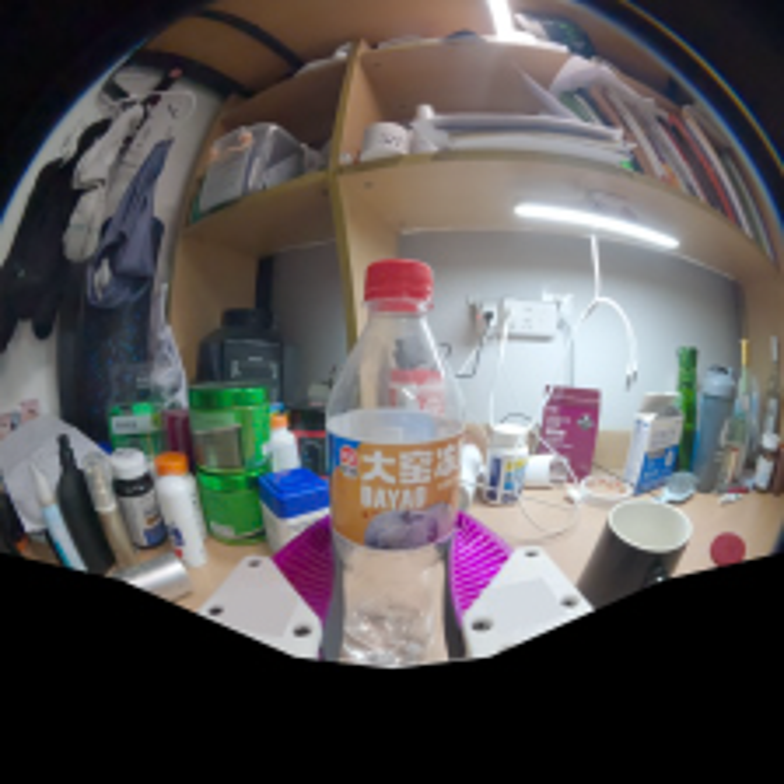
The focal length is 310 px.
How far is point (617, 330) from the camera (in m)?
0.56
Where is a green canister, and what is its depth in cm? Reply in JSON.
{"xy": [229, 421], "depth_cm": 26.9}
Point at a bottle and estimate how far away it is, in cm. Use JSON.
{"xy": [393, 449], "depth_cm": 8.9}
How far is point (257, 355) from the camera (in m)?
0.49
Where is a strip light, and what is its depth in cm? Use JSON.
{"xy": [526, 211], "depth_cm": 34.5}
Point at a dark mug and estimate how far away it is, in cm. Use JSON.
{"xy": [617, 568], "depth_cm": 14.1}
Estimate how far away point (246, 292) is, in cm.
69.0
